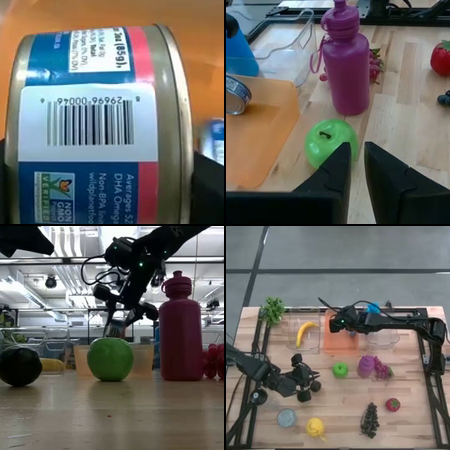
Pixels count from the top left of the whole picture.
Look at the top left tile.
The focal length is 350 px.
[request] I want to know how far pixel [97, 206] is from the camera.
[reply] Roughly 8.4 cm
[request] I want to know how far the can near [92, 158] is from the camera.
[reply] Roughly 8.2 cm
[request] I want to know how far pixel [140, 41] is from the camera.
[reply] Roughly 9.6 cm
